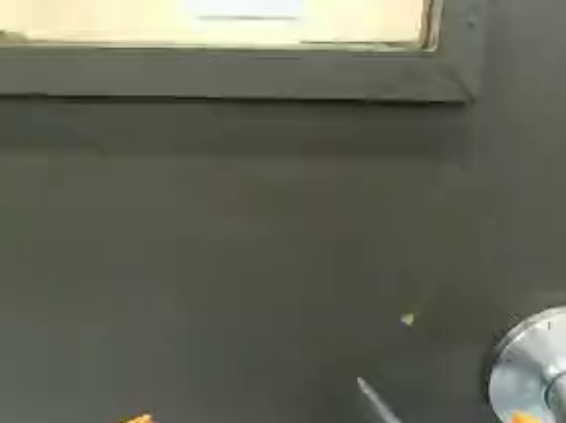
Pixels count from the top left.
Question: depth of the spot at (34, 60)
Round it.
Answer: 9 in

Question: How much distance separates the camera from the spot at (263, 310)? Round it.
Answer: 10 in

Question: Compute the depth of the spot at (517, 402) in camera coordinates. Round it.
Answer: 10 in

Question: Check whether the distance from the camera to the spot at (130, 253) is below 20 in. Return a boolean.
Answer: true

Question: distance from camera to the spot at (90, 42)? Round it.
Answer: 9 in

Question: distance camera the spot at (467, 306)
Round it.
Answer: 10 in

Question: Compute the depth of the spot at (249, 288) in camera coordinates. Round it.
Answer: 10 in

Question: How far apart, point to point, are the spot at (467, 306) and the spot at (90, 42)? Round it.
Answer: 9 in

